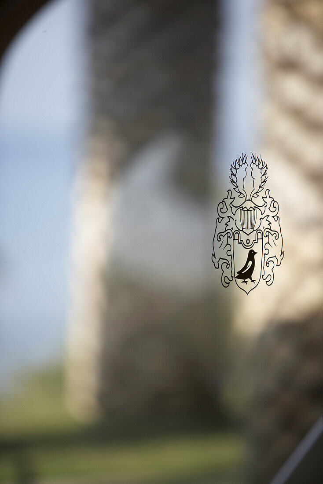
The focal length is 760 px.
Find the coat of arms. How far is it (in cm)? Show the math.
Pixel: (247, 228)
Endpoints: (246, 293), (251, 154)
Size in pixels = sqrt((251 - 246)**2 + (293 - 154)**2) = 139 px
Real size ~ 11.8 cm
Distance = focal length * real size / size in pixels = 760 * 11.8 / 139 = 64.5 cm
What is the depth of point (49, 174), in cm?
59.2
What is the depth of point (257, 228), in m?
0.65
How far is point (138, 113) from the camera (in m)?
0.62
